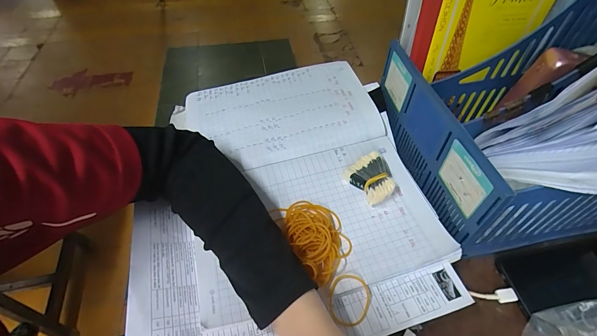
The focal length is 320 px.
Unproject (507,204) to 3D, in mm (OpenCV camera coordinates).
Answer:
(173, 31, 262)

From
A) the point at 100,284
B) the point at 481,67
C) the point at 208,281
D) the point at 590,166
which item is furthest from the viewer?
the point at 100,284

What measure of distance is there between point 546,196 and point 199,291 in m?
0.314

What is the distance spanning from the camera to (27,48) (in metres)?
1.855

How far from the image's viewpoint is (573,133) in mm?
227

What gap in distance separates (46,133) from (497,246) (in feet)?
1.409

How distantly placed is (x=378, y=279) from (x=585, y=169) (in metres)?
0.181

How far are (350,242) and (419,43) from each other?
0.233 metres

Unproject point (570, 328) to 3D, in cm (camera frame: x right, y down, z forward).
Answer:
(24.4, 14.4, 28.3)

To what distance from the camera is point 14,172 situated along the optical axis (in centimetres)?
21.2

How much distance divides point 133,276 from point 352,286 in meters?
0.200

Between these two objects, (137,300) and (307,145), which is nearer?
(137,300)

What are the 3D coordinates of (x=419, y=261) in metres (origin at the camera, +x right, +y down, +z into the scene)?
(0.115, 0.089, 0.301)

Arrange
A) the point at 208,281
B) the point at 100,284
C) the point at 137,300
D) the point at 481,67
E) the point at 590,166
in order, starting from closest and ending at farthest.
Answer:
the point at 590,166, the point at 137,300, the point at 208,281, the point at 481,67, the point at 100,284

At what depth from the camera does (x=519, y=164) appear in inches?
10.57

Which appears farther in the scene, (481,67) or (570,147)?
(481,67)

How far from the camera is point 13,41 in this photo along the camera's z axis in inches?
73.69

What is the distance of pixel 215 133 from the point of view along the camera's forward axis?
416mm

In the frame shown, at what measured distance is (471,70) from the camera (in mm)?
338

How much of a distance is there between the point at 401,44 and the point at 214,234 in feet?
1.023

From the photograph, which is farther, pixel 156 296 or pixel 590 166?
pixel 156 296

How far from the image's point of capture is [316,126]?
40.3 centimetres

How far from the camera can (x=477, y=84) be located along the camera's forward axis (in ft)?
1.173
